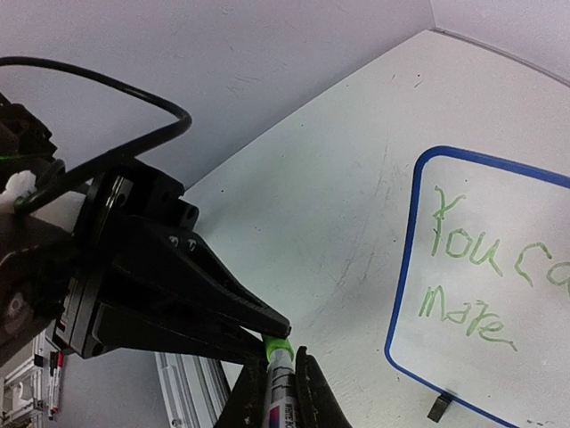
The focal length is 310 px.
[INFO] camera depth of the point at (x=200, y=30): 46 centimeters
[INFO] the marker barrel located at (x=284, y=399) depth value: 7 centimeters
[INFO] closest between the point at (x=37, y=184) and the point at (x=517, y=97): the point at (x=37, y=184)
